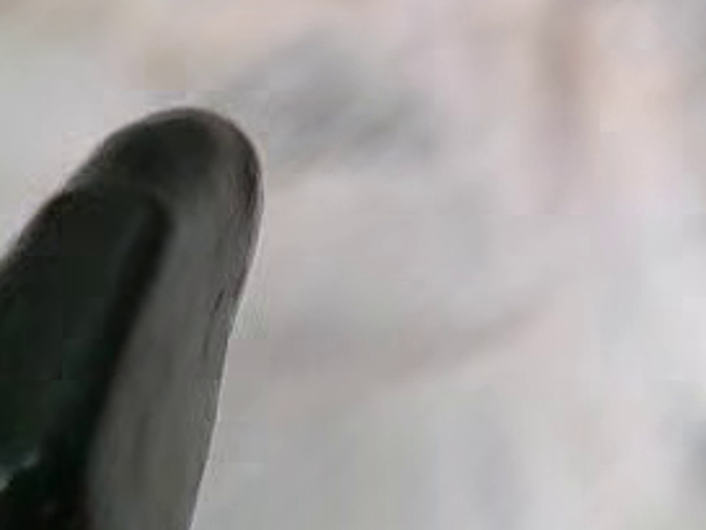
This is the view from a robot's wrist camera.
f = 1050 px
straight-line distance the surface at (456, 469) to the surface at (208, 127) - 30 in.
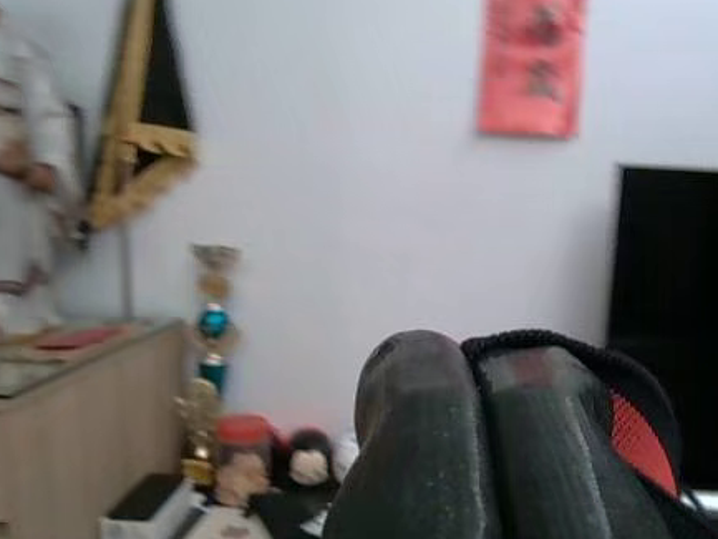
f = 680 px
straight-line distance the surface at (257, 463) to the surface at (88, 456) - 12 in.
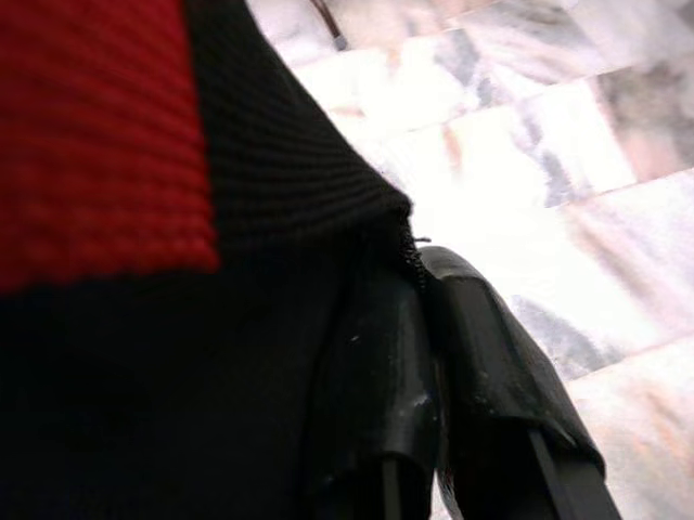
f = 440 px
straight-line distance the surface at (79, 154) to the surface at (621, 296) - 38 in.
